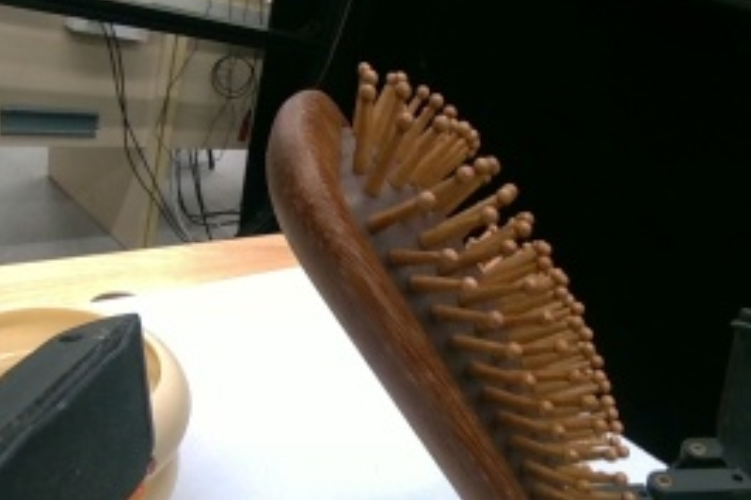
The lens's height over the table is 25 centimeters.
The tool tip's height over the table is 20 centimeters.
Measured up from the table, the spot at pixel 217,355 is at 0 centimeters.
